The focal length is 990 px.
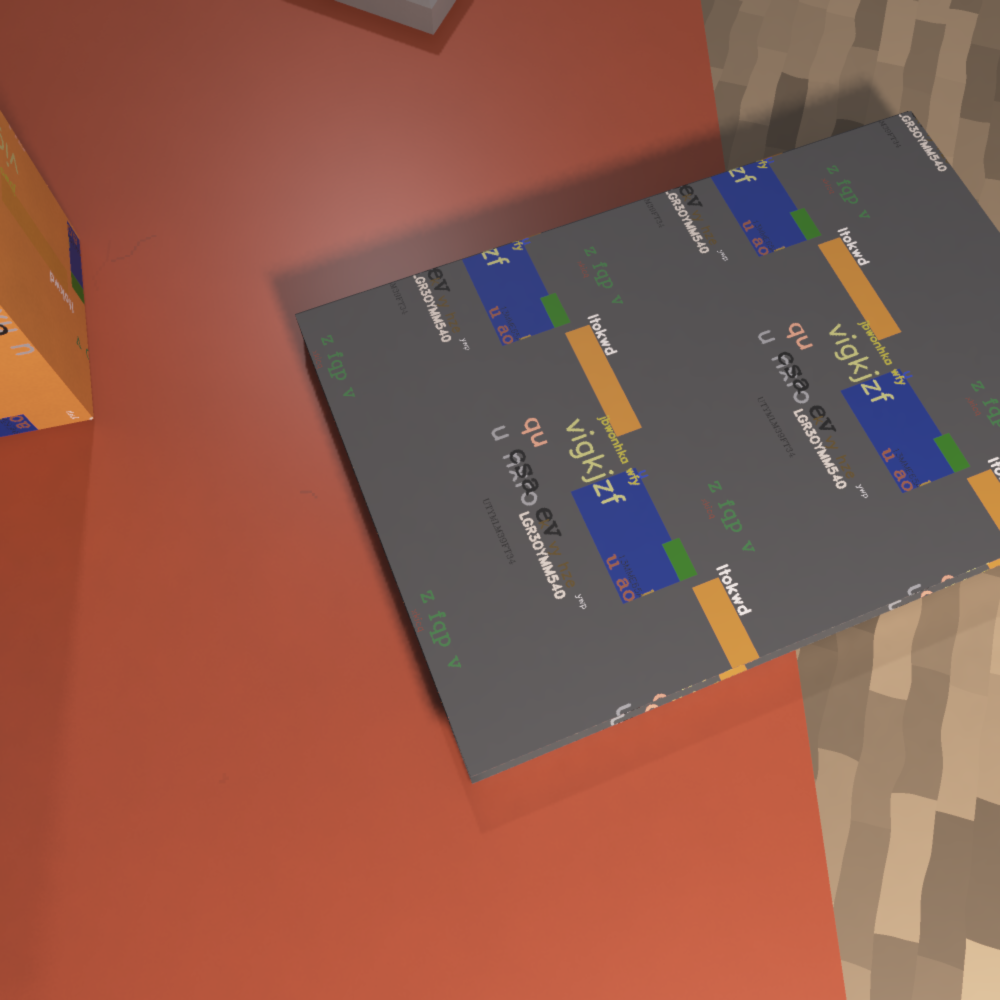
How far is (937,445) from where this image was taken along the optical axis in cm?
25.3

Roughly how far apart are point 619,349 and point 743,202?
0.061m

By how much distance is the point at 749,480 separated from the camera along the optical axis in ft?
0.816

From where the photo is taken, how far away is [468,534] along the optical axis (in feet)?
0.797

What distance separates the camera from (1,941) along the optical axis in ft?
0.723

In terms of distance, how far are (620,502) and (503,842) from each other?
86 millimetres

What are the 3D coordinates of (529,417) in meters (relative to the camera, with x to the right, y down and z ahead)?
(0.008, -0.021, 0.255)

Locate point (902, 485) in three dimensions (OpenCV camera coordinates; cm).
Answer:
(10.1, -0.4, 24.8)

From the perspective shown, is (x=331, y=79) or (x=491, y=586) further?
(x=331, y=79)

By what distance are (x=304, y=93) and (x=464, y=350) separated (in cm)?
11.7

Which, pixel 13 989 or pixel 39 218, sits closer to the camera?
pixel 13 989

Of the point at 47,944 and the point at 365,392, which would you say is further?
the point at 365,392

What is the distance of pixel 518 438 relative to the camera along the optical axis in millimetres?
253

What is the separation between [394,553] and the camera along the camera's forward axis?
0.241m

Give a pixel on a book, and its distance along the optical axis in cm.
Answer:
[678, 433], 25.4 cm

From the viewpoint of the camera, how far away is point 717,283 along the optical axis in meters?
0.271

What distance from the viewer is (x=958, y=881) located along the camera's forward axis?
226 mm

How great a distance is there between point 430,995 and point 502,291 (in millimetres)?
175
